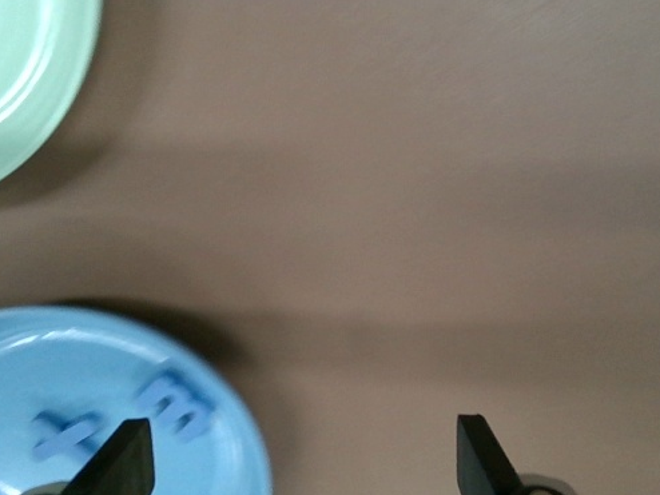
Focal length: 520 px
<question>Could you work out the distance between point (418, 368) and point (309, 30) in cm?</question>
<answer>Roughly 17.4 cm.</answer>
<question>Estimate the distance that separates point (442, 214) and point (581, 187). Give it in cm.</question>
<answer>Roughly 6.8 cm.</answer>
<question>Say which is more distant from the camera: point (418, 368) or point (309, 30).</question>
<answer>Point (418, 368).</answer>
